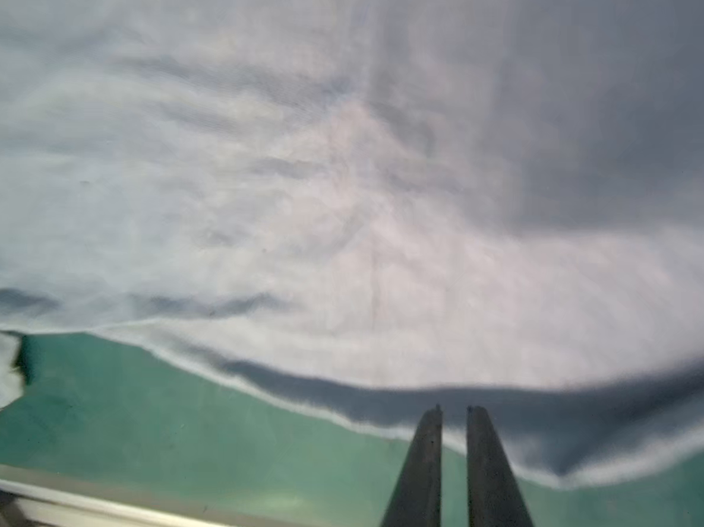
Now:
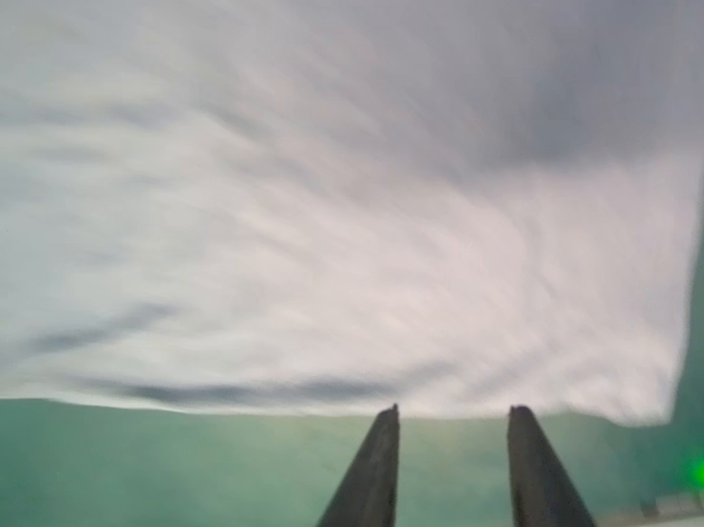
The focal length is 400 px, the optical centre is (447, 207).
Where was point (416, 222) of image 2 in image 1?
[588, 278]
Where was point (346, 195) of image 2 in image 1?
[508, 229]
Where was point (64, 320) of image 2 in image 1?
[172, 285]
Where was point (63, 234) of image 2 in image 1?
[179, 202]
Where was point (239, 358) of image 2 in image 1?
[344, 366]
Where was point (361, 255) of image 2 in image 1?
[508, 299]
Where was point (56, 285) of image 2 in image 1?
[167, 251]
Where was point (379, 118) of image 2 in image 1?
[578, 145]
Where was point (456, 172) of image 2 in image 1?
[662, 232]
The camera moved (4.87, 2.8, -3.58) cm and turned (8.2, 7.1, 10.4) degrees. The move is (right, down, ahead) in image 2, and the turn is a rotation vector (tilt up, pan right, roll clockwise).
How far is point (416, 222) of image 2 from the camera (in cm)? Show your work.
In image 1: (588, 278)
Lens distortion: small
With the camera's turn undone = (588, 278) rotated by (-8.2, -7.1, -10.4) degrees = (553, 312)
Disparity in x = 553 - 416 = 137 px
Pixels from centre = 553 - 447 = 106 px
Depth = (focal length · move right - pixels from centre · move ahead) / disparity = (400 · 4.87 - 106 · (-3.58)) / 137 = (1948 - (-379.48)) / 137 = 2327.48 / 137 = 17.0 cm
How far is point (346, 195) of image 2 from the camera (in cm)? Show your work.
In image 1: (508, 229)
Lens distortion: small
With the camera's turn undone = (508, 229) rotated by (-8.2, -7.1, -10.4) degrees = (467, 279)
Disparity in x = 467 - 346 = 121 px
Pixels from centre = 467 - 447 = 20 px
Depth = (focal length · move right - pixels from centre · move ahead) / disparity = (400 · 4.87 - 20 · (-3.58)) / 121 = (1948 - (-71.6)) / 121 = 2019.6 / 121 = 16.7 cm
